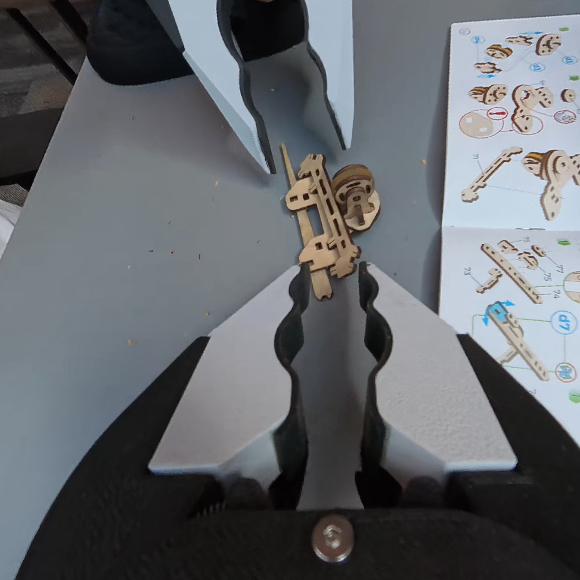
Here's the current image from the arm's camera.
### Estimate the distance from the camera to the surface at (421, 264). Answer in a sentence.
The depth is 0.164 meters.

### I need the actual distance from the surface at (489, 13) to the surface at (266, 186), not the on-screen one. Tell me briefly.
About 0.185 meters.

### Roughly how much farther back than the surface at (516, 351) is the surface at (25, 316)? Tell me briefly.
Around 0.091 meters deeper.

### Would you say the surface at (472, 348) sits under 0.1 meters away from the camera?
Yes.

